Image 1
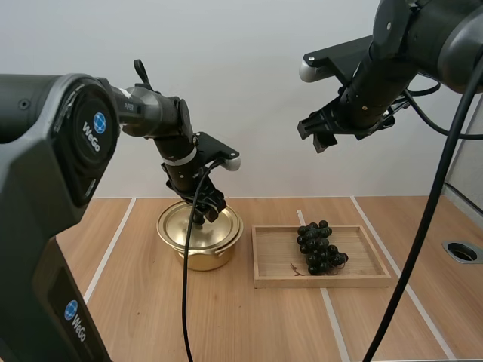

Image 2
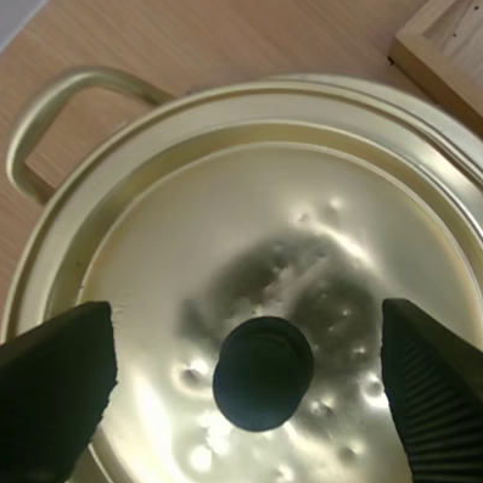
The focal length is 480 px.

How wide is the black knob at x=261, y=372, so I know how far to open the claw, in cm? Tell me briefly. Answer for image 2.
2.5cm or so.
